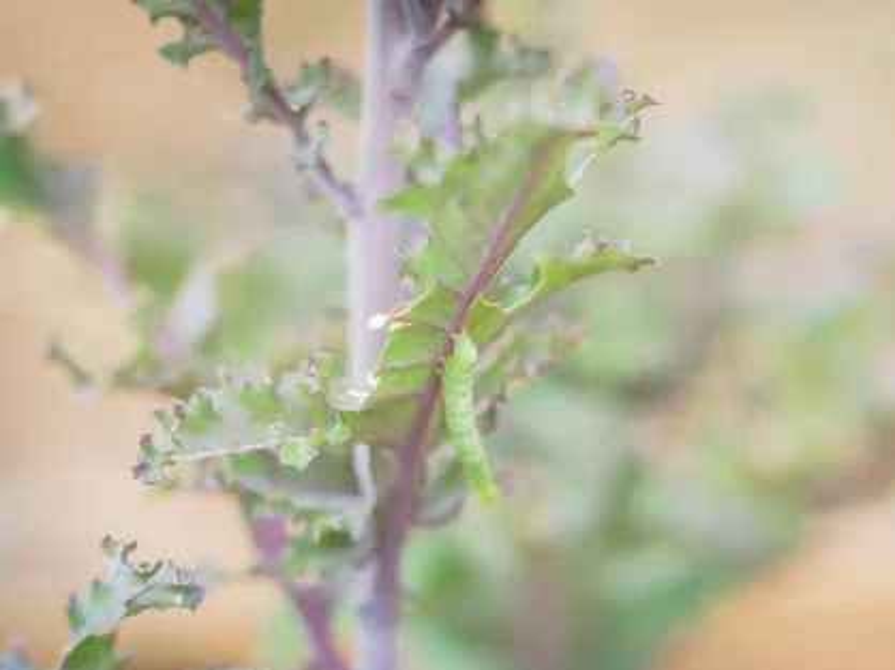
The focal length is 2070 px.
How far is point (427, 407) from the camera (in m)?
0.35
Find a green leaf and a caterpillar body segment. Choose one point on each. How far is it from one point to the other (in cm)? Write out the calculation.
Green leaf: at (491, 232), depth ~ 32.8 cm
Caterpillar body segment: at (465, 418), depth ~ 32.7 cm
Difference across the image ~ 3.0 cm
Depth difference = 32.8 - 32.7 = 0.1 cm
Distance = sqrt(difference across the image**2 + depth difference**2) = sqrt(3.0**2 + 0.1**2) = 3.0 cm
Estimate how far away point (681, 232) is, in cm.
57.9
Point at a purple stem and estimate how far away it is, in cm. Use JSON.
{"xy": [309, 619], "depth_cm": 41.8}
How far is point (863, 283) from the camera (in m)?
0.61
